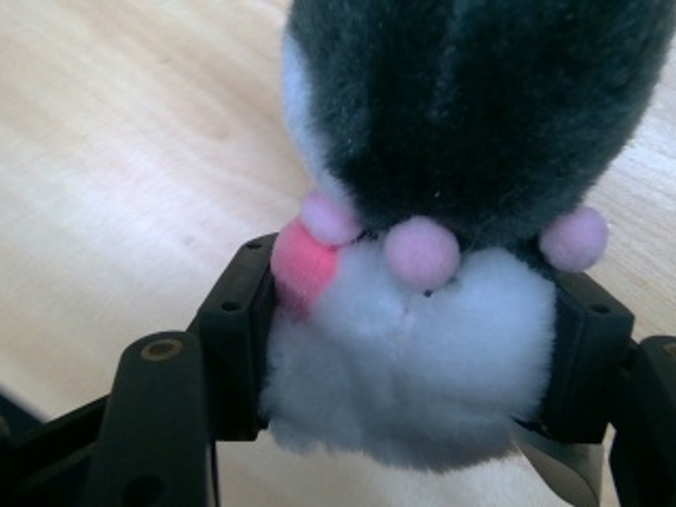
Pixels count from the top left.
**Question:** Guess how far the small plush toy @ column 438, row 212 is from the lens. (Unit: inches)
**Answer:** 3.0 inches

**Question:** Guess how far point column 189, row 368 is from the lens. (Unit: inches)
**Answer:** 2.7 inches

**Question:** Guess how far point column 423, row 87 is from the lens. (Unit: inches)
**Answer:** 2.5 inches

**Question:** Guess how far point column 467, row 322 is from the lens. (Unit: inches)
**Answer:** 3.2 inches

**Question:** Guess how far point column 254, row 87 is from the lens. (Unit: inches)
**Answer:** 6.6 inches

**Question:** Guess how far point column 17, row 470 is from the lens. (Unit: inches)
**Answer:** 2.5 inches

